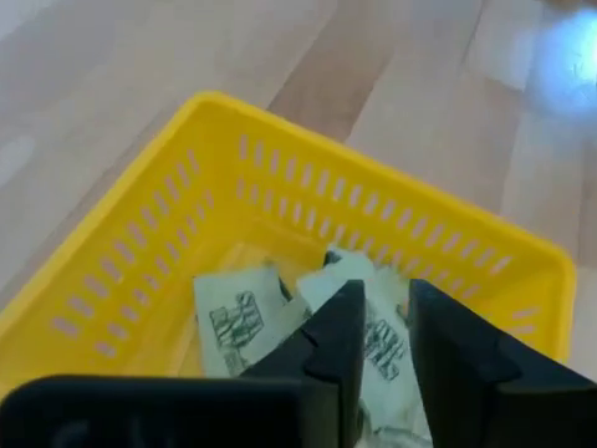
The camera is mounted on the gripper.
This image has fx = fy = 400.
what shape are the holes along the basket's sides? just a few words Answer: narrow elongated slots
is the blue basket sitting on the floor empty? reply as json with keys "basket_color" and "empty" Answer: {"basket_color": "yellow, not blue", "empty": false}
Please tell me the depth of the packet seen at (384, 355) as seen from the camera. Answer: around 14.1 cm
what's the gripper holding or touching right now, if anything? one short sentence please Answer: its black fingers are down over the pale packets, but it's not clear if it has hold of one.
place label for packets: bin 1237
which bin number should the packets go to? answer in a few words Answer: bin 1237
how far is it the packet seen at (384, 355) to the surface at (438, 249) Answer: around 4.8 cm
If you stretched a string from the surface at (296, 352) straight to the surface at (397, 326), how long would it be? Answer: around 9.4 cm
